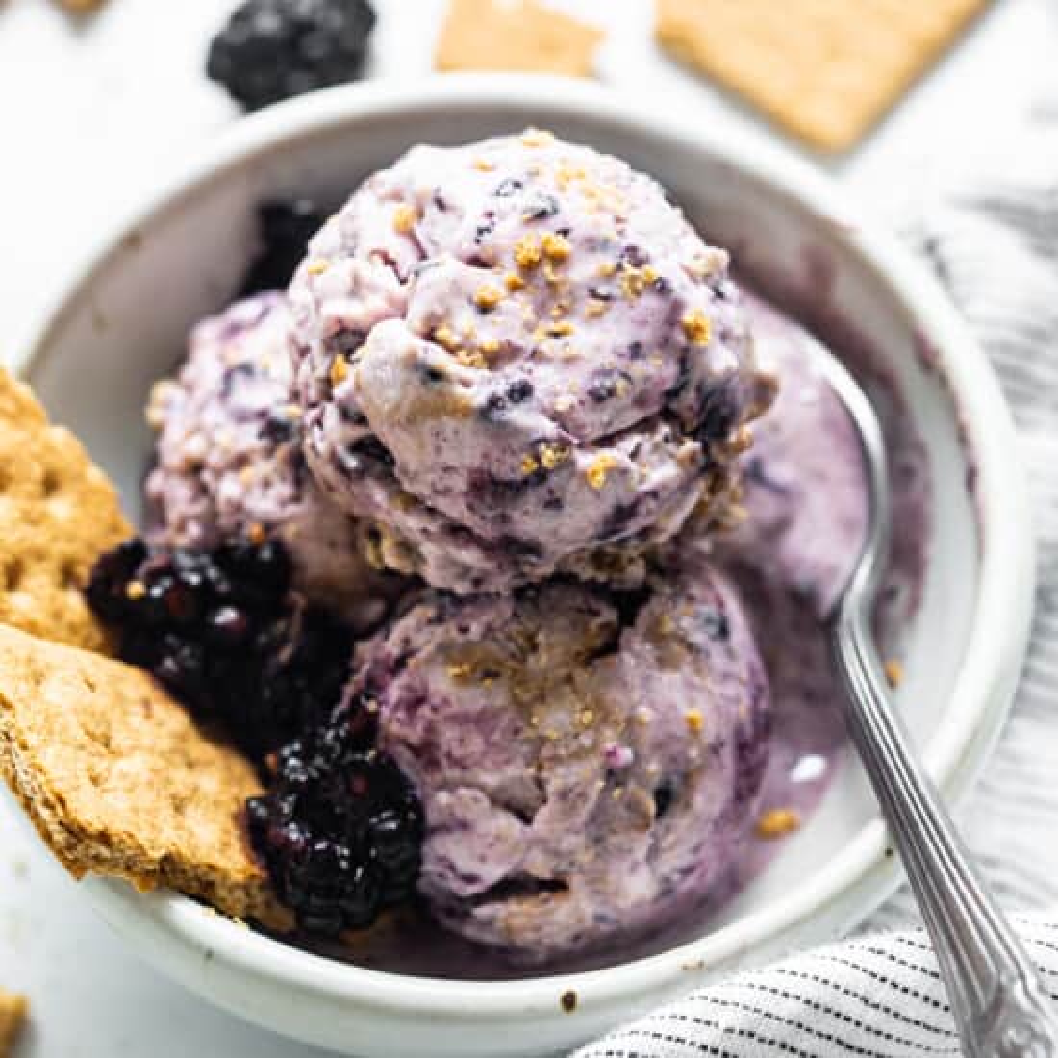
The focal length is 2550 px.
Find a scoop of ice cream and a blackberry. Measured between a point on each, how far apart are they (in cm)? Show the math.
Scoop of ice cream: pixel (522, 362), depth ≈ 29.2 cm
Blackberry: pixel (226, 635), depth ≈ 31.4 cm
Difference across the image ≈ 4.9 cm
Depth difference = 31.4 - 29.2 = 2.2 cm
Straight-line distance = sqrt(difference across the image^2 + depth difference^2) = sqrt(4.9^2 + 2.2^2) = 5.4 cm
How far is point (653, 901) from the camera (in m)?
0.313
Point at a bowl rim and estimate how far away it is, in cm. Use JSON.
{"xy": [978, 429], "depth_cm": 32.3}
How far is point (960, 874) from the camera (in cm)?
28.8
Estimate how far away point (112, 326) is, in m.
0.341
